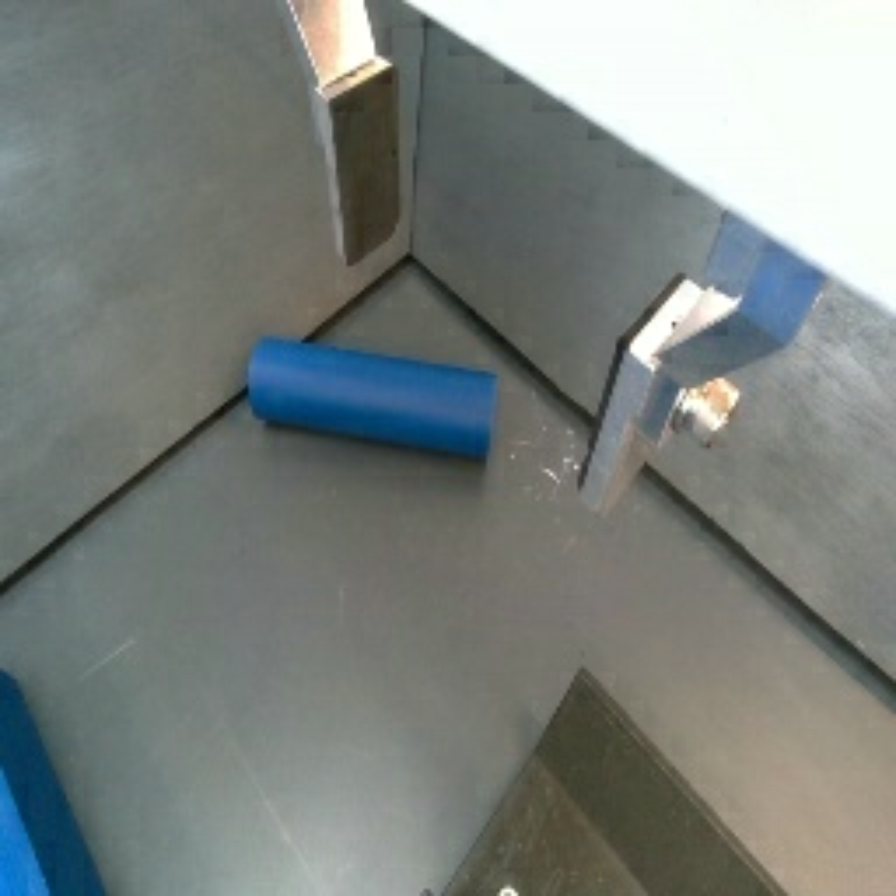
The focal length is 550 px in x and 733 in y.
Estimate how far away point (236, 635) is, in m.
0.295
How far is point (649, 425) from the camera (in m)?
0.122
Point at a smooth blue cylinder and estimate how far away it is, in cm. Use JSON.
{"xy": [295, 383], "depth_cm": 33.1}
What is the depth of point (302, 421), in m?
0.339
